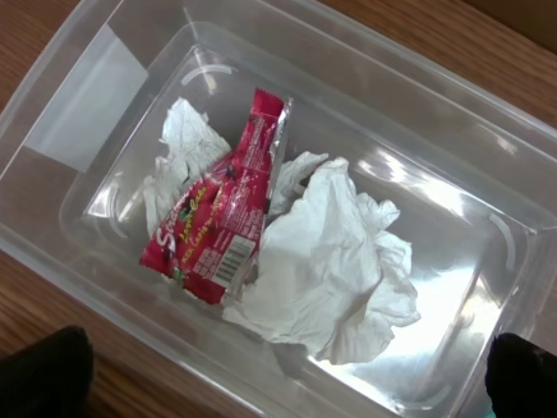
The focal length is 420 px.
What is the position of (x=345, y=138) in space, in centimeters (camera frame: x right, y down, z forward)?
(5.0, -5.2, 30.7)

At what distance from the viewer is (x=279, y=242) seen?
0.263 meters

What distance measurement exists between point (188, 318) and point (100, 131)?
140 mm

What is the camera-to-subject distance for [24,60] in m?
0.323

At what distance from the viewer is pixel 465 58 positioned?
1.022 feet

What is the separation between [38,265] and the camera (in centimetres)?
20.0

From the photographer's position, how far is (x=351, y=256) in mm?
258

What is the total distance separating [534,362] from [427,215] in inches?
9.01

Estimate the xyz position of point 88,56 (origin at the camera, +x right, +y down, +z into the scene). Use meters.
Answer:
(-0.105, -0.085, 0.232)

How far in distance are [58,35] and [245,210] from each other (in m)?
0.139

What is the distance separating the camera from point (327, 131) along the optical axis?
0.308 m

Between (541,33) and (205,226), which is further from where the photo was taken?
(541,33)

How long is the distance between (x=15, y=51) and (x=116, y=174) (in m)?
0.131

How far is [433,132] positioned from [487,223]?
0.262ft

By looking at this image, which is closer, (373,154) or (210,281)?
(210,281)

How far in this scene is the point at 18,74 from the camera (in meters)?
0.322

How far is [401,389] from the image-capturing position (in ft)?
0.928

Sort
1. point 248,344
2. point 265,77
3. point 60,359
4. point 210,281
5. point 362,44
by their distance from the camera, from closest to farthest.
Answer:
point 60,359 → point 362,44 → point 210,281 → point 248,344 → point 265,77

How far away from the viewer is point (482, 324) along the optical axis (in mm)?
287

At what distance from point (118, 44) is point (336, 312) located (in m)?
0.215

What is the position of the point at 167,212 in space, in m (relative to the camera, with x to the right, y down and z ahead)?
(-0.075, 0.003, 0.285)

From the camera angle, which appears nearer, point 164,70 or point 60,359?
point 60,359

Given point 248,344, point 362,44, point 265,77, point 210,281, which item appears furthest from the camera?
point 265,77
